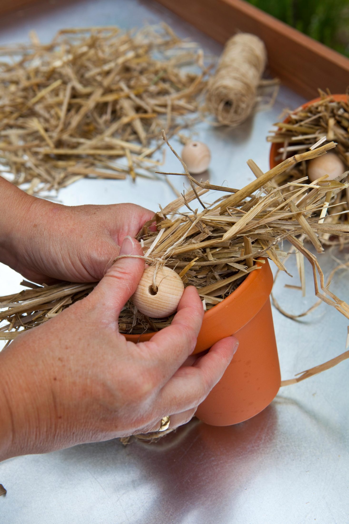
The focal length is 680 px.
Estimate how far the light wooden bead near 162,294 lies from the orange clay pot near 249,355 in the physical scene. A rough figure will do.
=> 3 inches
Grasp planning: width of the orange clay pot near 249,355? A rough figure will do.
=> 4 inches
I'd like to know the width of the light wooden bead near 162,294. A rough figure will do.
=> 1 inch
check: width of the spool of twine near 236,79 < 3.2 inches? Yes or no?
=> Yes
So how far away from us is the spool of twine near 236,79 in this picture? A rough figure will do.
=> 24 inches
